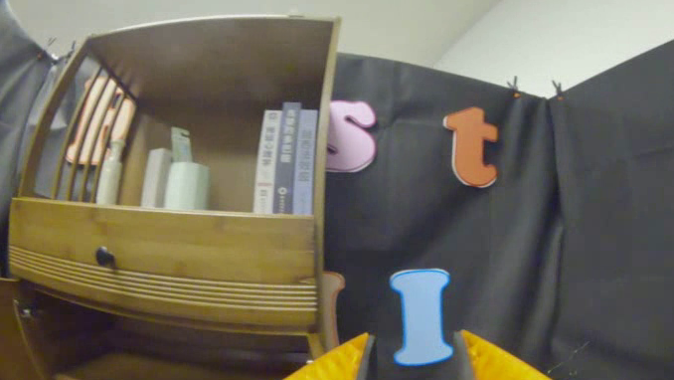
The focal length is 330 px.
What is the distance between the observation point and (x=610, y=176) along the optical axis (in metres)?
0.64

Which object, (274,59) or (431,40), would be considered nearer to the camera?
(274,59)

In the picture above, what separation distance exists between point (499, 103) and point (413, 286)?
30.39 inches

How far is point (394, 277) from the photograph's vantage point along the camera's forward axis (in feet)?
2.44

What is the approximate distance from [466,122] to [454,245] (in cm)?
44.4

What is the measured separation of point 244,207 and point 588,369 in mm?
1000

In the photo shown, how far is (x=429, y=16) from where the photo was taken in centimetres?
205.6

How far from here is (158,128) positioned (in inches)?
27.60

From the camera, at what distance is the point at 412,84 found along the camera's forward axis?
0.97 meters

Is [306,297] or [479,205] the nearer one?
[306,297]

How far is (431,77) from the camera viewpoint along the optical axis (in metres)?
1.00

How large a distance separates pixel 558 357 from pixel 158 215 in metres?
1.04

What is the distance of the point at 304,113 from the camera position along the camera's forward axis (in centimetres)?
66.2

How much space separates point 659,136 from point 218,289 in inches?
38.89

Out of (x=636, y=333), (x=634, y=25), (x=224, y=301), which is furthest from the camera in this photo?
(x=634, y=25)

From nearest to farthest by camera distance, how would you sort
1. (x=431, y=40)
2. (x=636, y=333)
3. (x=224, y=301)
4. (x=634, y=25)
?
(x=224, y=301) → (x=636, y=333) → (x=634, y=25) → (x=431, y=40)

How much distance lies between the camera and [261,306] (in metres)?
0.34

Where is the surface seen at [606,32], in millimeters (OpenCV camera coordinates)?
(965, -724, 742)

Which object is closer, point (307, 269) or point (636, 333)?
point (307, 269)

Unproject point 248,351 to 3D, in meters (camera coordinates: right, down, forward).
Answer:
(-0.225, 0.406, 0.626)

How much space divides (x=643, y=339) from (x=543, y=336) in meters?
0.33

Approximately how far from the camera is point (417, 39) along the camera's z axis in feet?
7.62

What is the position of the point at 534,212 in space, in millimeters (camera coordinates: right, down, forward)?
(582, 73, 814)
